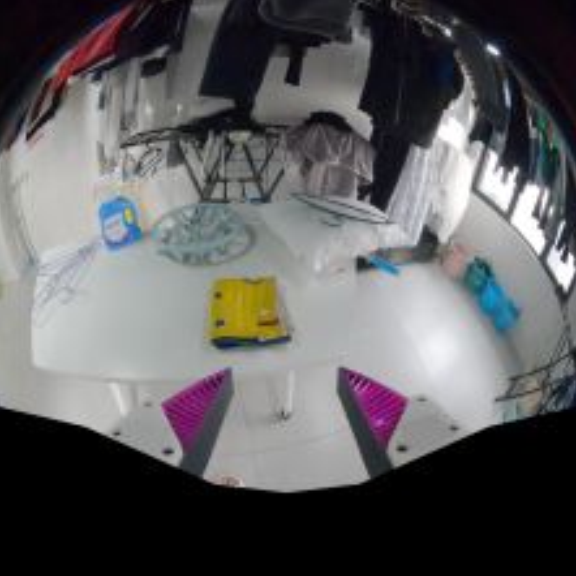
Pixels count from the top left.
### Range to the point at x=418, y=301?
192.0 centimetres.

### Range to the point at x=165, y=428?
7.4 centimetres.

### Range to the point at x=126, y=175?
85.7 centimetres.

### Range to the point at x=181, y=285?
58.5 centimetres.

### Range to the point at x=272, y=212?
74.5 centimetres.

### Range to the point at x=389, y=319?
170.2 centimetres.

